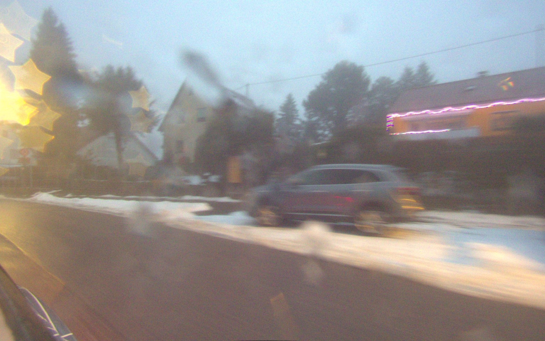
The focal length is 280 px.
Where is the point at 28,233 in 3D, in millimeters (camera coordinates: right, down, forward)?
(-6281, 1629, 7417)

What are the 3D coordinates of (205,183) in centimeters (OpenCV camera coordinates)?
(-330, 72, 1476)

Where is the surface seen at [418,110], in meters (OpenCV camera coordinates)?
(12.05, -4.58, 22.77)

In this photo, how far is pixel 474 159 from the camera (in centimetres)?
856

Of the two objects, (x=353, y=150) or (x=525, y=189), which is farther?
(x=353, y=150)

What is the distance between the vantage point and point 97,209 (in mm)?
11553

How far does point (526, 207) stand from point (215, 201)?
11.2m

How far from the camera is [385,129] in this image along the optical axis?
1233cm

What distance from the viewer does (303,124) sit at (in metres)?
43.4

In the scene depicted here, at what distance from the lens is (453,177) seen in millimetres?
8877

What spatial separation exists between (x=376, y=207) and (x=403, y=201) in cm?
58

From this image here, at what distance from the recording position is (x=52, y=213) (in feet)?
37.0

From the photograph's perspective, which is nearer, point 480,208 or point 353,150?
point 480,208

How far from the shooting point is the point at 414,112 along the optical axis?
913 inches

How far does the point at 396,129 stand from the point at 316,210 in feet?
24.9

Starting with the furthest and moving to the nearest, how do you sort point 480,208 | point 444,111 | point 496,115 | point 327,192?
point 444,111
point 496,115
point 480,208
point 327,192

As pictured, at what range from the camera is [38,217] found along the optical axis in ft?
33.8

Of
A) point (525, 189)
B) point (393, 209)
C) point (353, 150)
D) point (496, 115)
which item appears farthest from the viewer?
point (496, 115)

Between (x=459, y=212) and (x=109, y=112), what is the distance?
2094cm

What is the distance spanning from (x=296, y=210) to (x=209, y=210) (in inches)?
176

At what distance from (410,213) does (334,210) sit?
1.60 meters

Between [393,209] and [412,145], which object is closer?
[393,209]

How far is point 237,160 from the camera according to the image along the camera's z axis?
13153 millimetres
